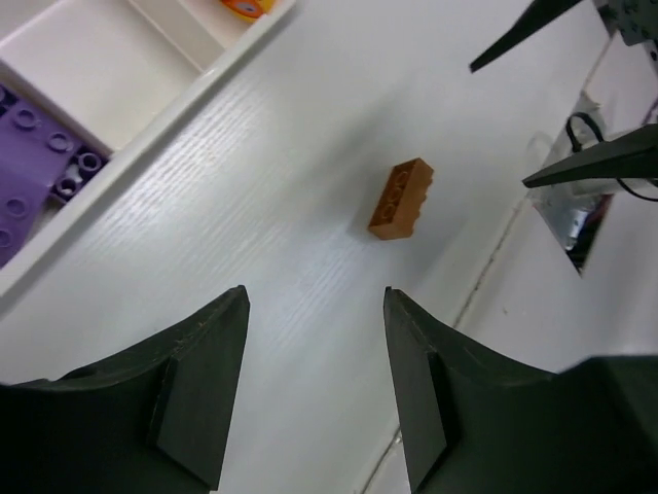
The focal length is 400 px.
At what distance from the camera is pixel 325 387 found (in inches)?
11.49

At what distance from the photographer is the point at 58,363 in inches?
8.27

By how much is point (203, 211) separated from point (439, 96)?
24.9cm

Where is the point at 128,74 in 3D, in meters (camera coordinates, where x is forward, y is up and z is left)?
(0.235, 0.102, 0.121)

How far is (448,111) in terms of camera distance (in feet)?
1.249

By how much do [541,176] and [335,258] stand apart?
149 millimetres

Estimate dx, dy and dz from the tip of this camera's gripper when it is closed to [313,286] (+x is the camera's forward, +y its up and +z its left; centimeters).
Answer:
(14.3, -1.0, 0.8)

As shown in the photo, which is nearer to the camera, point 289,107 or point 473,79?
point 289,107

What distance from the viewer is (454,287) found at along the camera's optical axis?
36.8 centimetres

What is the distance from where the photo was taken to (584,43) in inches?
20.73

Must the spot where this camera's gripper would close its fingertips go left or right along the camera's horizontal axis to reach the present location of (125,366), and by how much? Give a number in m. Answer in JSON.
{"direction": "left", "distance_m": 0.034}

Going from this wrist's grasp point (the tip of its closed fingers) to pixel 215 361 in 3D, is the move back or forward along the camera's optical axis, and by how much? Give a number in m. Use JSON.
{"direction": "back", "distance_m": 0.040}

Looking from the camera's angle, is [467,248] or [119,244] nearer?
[119,244]

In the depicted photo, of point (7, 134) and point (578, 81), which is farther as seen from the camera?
point (578, 81)

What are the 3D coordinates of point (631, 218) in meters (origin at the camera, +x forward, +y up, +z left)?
(0.552, 0.040, -0.414)

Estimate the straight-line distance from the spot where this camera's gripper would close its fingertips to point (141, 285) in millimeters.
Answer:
135

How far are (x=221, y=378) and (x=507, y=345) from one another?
351 mm

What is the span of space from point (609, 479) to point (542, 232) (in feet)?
1.496

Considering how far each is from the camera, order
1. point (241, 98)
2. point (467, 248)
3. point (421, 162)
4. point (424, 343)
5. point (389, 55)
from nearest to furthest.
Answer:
point (424, 343) → point (241, 98) → point (421, 162) → point (389, 55) → point (467, 248)

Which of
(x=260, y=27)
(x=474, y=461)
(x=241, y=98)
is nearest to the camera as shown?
(x=474, y=461)

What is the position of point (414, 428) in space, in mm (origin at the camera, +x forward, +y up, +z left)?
(98, -44, -20)

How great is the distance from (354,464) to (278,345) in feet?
0.369

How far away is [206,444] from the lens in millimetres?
101

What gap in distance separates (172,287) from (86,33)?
0.152m

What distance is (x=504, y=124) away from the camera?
424mm

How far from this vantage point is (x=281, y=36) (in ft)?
0.964

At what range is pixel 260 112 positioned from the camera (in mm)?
281
